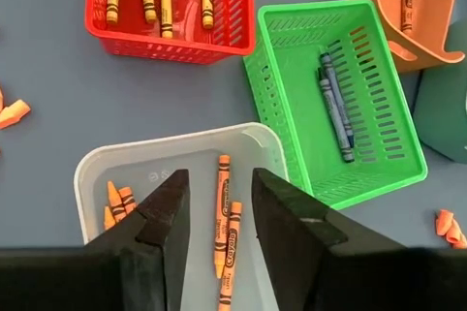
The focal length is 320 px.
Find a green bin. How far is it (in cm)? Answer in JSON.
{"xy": [304, 29], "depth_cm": 26.7}
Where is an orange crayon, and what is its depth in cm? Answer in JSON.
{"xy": [235, 205], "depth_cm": 24.6}
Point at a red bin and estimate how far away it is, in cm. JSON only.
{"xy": [199, 46], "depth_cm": 20.7}
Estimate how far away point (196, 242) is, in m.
0.240
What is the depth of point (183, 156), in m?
0.249
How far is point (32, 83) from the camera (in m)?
0.228
